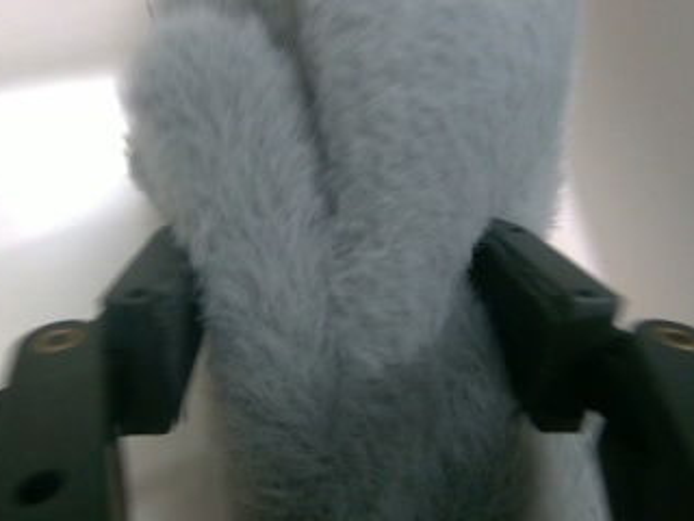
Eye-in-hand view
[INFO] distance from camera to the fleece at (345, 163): 8.3 cm
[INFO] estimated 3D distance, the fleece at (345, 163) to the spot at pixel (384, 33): 2.3 cm
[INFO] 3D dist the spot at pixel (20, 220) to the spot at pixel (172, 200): 7.1 cm
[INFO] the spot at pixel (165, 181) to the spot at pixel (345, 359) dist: 4.6 cm
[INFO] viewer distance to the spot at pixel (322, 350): 8.4 cm
